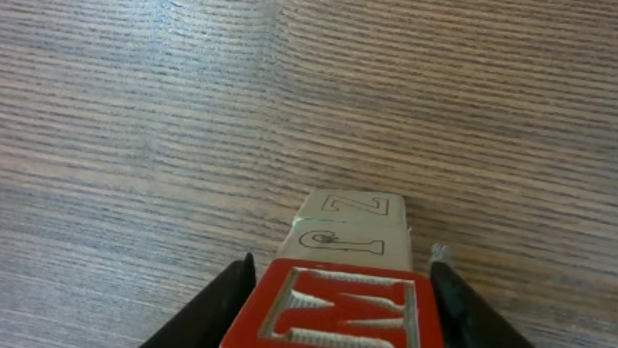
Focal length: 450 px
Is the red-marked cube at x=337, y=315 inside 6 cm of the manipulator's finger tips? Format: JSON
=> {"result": true}
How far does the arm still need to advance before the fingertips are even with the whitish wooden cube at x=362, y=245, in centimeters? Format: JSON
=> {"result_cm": 0.8}
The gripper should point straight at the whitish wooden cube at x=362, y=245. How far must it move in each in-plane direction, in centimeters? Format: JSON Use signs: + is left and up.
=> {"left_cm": -0.5, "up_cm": 0.3}
